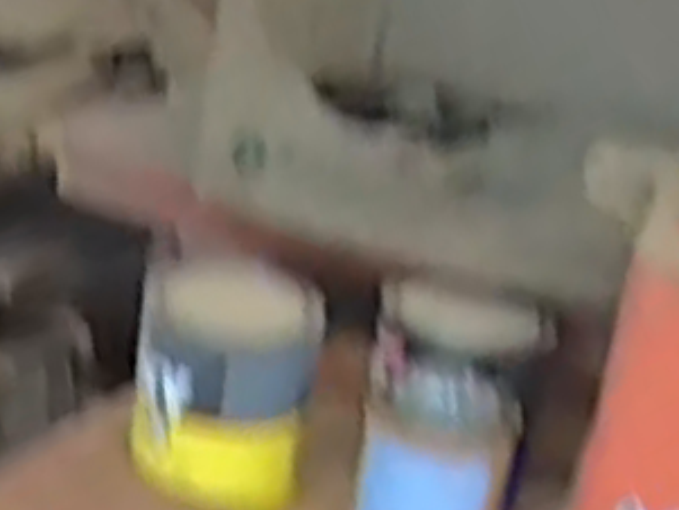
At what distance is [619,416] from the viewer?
793 millimetres

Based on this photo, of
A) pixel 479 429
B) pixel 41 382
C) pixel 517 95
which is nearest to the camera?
pixel 479 429

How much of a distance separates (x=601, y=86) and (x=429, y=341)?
1.259 feet

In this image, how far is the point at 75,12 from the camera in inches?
88.79

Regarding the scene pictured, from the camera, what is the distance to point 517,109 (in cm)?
127.0

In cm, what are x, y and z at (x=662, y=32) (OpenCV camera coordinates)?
(24.5, -17.0, 122.8)

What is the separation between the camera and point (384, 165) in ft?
3.166

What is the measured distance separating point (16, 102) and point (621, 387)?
1.509 m

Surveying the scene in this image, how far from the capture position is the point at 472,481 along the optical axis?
85.9 centimetres

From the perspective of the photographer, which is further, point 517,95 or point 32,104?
point 32,104

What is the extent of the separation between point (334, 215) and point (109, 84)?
134.9 cm

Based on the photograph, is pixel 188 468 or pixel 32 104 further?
pixel 32 104

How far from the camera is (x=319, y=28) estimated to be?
1.279 meters

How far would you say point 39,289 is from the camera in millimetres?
2315

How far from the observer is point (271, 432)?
0.914 m

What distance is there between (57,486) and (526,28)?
1.875ft

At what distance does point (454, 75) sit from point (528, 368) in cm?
35.8

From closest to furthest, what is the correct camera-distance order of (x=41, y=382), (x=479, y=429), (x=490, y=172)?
(x=479, y=429), (x=490, y=172), (x=41, y=382)

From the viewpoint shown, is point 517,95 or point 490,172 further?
point 517,95

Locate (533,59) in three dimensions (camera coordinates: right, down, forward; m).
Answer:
(0.153, -0.154, 1.262)

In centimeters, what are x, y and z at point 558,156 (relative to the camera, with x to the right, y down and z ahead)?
(14.6, -6.6, 107.0)

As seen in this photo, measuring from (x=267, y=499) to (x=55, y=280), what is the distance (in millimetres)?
1452

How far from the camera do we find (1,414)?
2092 millimetres
